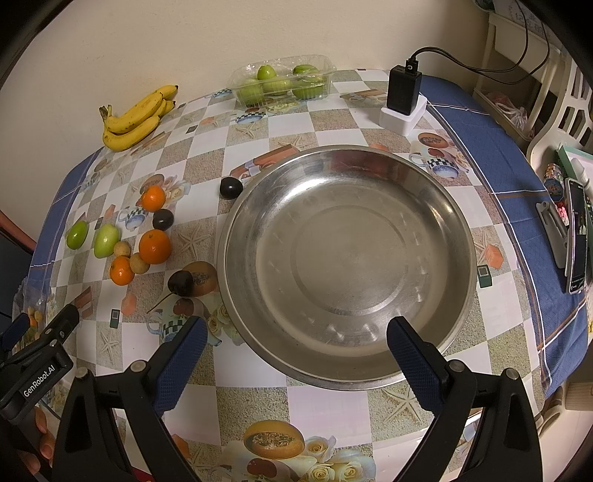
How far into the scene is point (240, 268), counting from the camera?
The depth is 8.0 in.
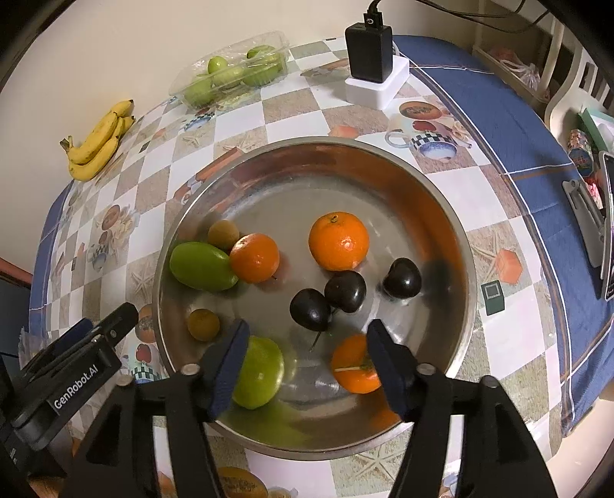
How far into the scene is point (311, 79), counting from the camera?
The depth is 10.0 in.
